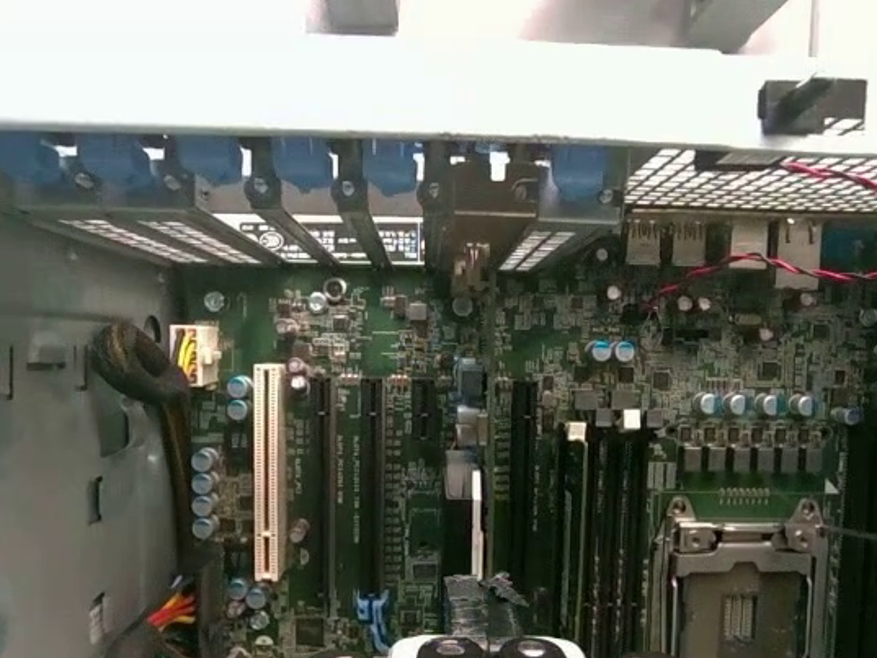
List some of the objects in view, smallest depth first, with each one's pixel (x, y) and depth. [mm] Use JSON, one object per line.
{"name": "white PCI slot", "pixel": [268, 379], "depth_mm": 250}
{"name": "silver cylindrical capacitor", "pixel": [237, 387], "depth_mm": 254}
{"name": "black memory slot", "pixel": [324, 544], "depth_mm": 254}
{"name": "silver cylindrical capacitor", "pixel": [237, 410], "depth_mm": 255}
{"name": "silver cylindrical capacitor", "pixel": [203, 482], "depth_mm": 255}
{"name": "black memory slot", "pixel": [373, 394], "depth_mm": 255}
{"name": "silver cylindrical capacitor", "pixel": [204, 459], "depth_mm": 255}
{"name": "silver cylindrical capacitor", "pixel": [203, 505], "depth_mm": 256}
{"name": "silver cylindrical capacitor", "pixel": [601, 351], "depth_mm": 256}
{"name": "silver cylindrical capacitor", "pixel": [203, 528], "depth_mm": 257}
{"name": "silver cylindrical capacitor", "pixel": [624, 351], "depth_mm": 258}
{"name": "silver cylindrical capacitor", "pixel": [237, 588], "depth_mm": 259}
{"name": "silver cylindrical capacitor", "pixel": [258, 595], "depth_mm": 260}
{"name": "silver cylindrical capacitor", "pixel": [734, 404], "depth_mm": 260}
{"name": "silver cylindrical capacitor", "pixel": [704, 404], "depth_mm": 260}
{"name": "black memory slot", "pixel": [523, 415], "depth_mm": 261}
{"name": "silver cylindrical capacitor", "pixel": [770, 405], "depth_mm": 261}
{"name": "silver cylindrical capacitor", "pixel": [802, 405], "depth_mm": 262}
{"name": "silver cylindrical capacitor", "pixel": [841, 415], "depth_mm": 265}

